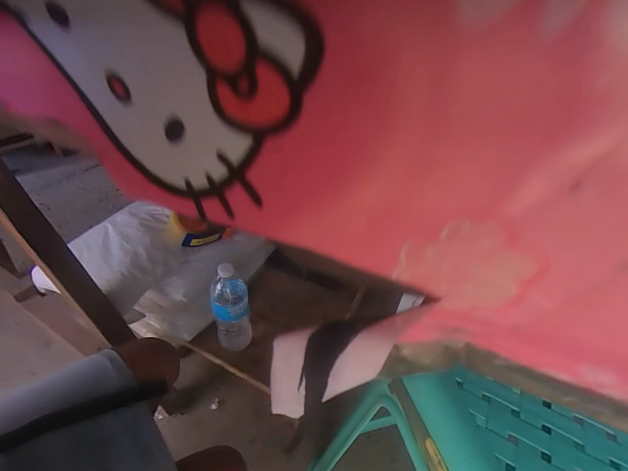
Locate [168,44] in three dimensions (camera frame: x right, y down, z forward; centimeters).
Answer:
(-3.4, -4.5, 7.4)

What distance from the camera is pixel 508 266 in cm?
6.3

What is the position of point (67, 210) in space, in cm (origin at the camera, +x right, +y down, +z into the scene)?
(-114.7, -11.8, 148.1)

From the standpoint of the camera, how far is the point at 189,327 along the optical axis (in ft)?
2.66

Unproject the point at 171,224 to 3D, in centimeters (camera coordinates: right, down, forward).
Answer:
(-39.9, -3.2, 89.2)

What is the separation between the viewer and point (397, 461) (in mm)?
733

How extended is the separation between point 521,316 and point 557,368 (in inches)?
0.89

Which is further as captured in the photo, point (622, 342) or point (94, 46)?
point (94, 46)

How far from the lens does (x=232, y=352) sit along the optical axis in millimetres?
808

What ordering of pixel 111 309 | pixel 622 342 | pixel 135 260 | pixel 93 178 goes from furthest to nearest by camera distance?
1. pixel 93 178
2. pixel 135 260
3. pixel 111 309
4. pixel 622 342

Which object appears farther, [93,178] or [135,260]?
[93,178]

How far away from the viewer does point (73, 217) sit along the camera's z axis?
146.9cm

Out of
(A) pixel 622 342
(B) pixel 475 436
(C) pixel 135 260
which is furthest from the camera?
(C) pixel 135 260

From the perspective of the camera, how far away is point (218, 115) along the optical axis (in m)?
0.08

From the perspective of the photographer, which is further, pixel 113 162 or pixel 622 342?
pixel 113 162

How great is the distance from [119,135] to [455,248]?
102mm

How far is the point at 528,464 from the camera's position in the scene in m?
0.22

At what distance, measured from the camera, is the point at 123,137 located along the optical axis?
0.10 metres

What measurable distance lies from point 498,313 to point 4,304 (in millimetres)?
1489

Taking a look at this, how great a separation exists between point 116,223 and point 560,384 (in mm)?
972

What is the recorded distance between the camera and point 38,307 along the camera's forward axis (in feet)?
2.48

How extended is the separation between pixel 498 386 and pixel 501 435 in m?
0.04
